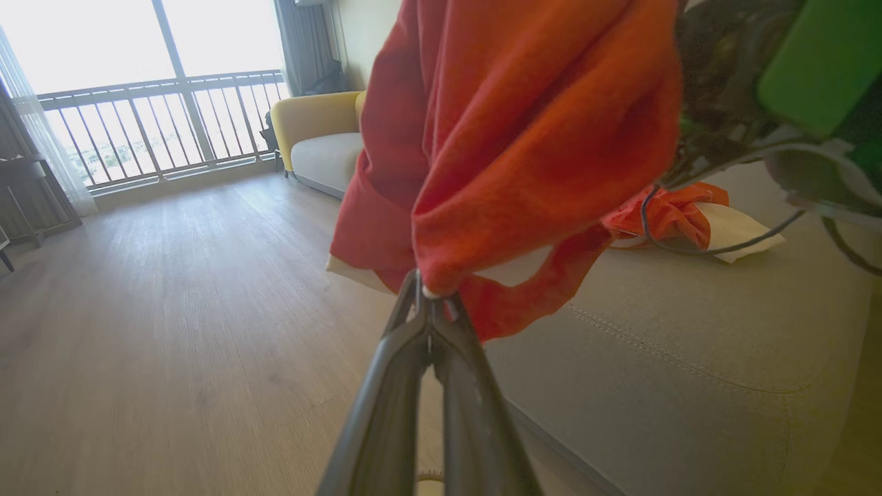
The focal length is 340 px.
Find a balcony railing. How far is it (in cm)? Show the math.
Position in the image: (148, 129)
Edges: (161, 80), (172, 172)
Apparent size = √((172 - 161)² + (172 - 80)²) = 93 px
Real size ≈ 74.2 cm
Distance from the camera = focal length × real size / apparent size = 340 × 74.2 / 93 = 271.3 cm
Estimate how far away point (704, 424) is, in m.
0.330
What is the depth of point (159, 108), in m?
2.697
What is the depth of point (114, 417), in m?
0.779
